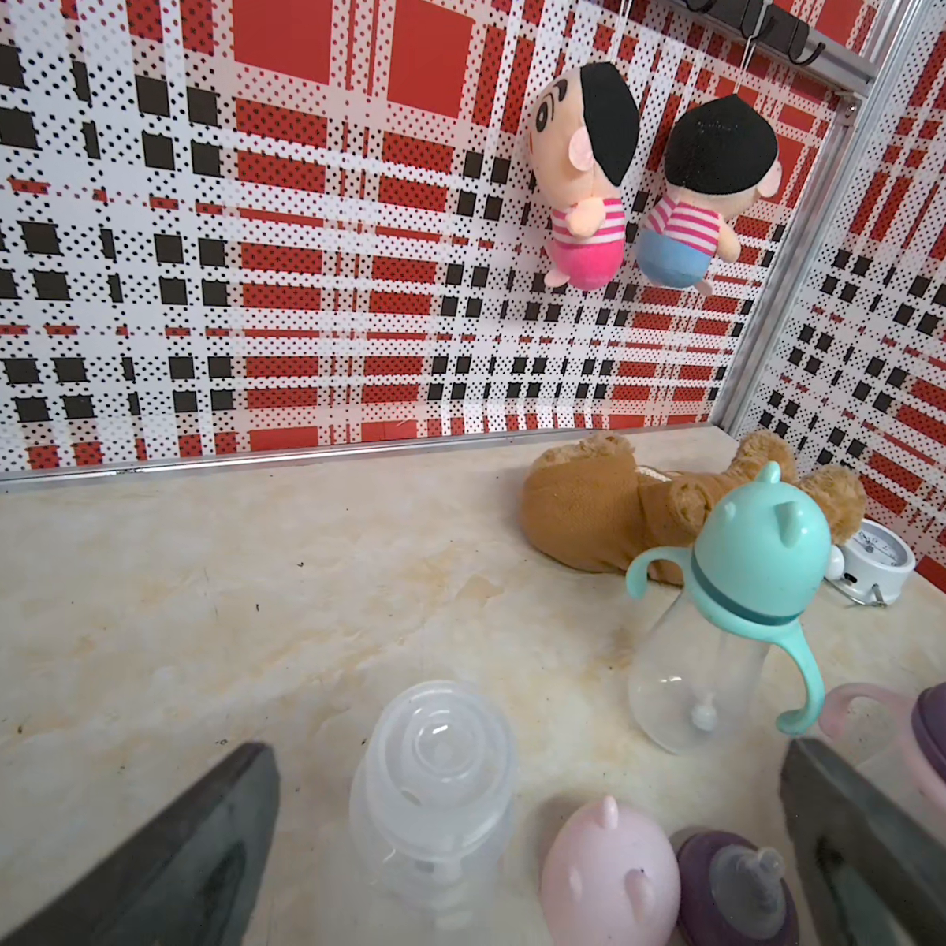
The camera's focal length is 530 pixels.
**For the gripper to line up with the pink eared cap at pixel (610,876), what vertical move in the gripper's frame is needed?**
Down 0.179 m

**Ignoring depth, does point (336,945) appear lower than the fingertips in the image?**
Yes

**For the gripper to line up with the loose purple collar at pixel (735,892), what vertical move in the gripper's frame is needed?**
Down 0.215 m

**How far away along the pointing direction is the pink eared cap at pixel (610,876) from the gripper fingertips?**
0.076 m

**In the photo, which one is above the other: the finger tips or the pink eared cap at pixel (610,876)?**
The finger tips

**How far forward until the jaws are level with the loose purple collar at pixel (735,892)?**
0.087 m

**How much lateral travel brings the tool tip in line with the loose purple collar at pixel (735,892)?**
Right 0.106 m

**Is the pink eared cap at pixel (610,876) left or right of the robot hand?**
Right

